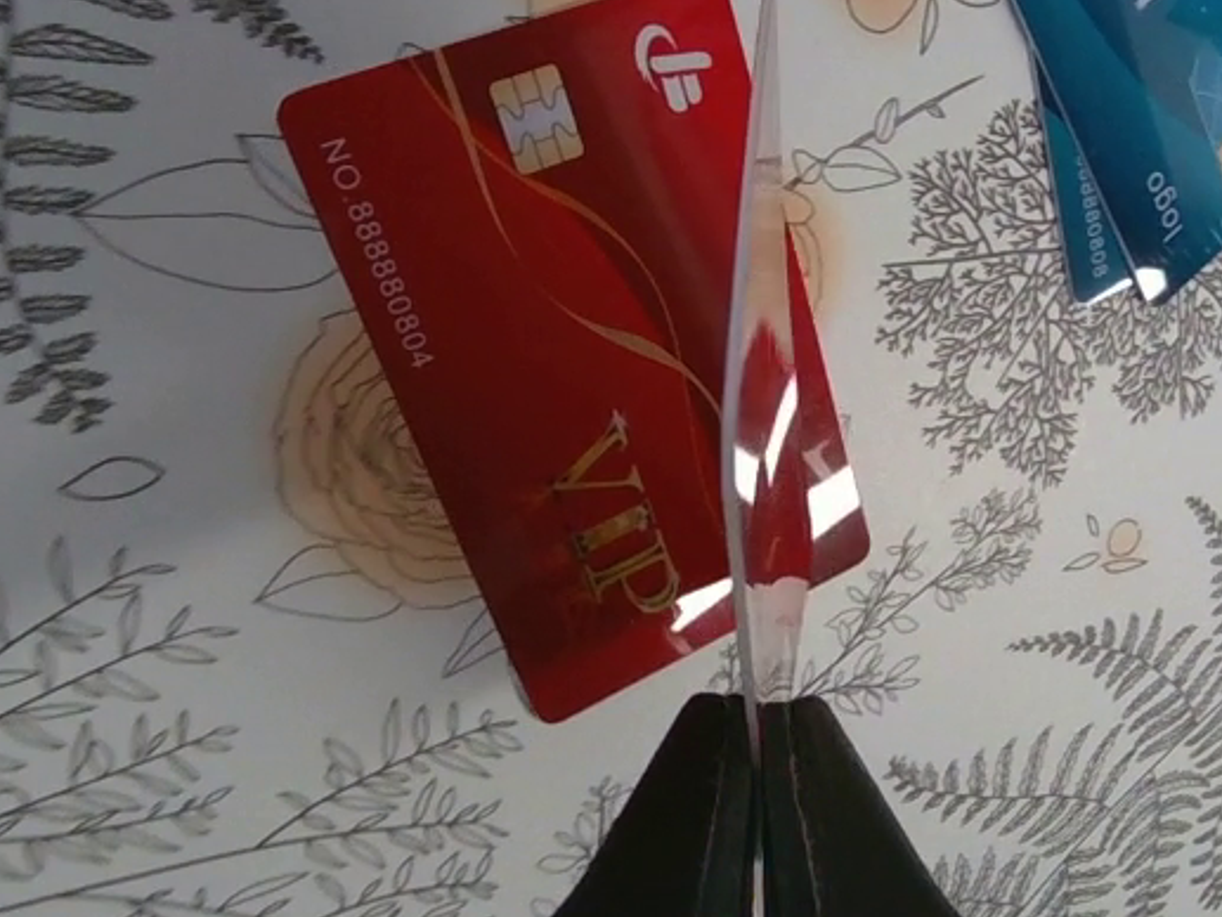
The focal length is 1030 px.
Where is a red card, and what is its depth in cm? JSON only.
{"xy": [518, 159], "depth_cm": 11.5}
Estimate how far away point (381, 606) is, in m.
0.125
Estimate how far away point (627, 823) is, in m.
0.068
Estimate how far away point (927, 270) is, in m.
0.147
